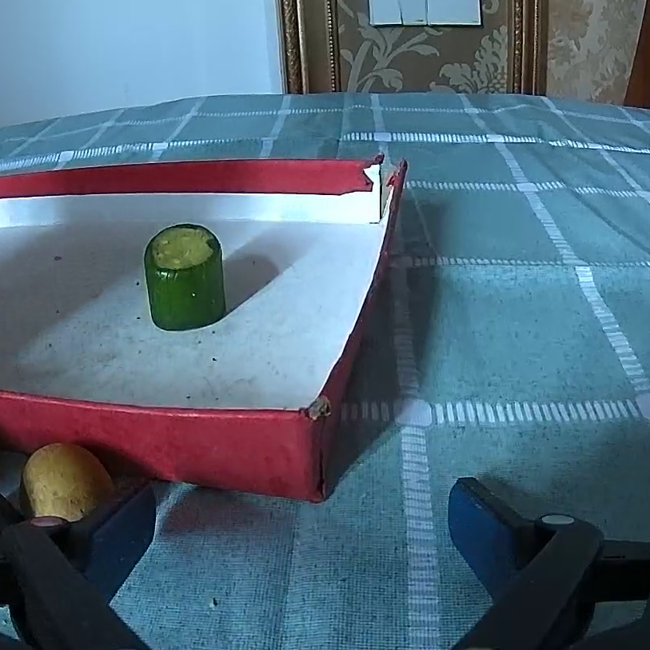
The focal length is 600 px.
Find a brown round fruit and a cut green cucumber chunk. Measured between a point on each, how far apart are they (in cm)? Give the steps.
Brown round fruit: pixel (66, 483), depth ≈ 15.2 cm
Cut green cucumber chunk: pixel (181, 259), depth ≈ 23.5 cm
Difference in the image plane ≈ 7.4 cm
Depth difference = 23.5 - 15.2 = 8.3 cm
Total distance = √(difference in the image plane² + depth difference²) = √(7.4² + 8.3²) = 11.1 cm
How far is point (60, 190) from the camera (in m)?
0.344
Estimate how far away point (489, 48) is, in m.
0.822
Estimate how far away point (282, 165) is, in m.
0.312
